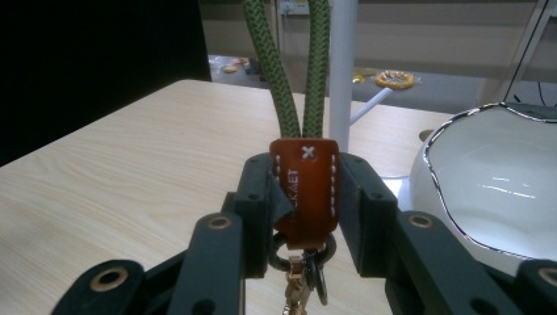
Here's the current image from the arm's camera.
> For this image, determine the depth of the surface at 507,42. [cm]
121 cm.
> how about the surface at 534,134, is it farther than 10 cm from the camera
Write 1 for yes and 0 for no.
1
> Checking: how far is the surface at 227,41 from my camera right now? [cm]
186 cm.
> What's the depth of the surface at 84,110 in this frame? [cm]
96 cm.
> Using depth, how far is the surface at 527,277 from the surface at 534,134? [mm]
208 mm.
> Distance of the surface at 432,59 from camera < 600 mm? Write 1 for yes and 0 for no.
0
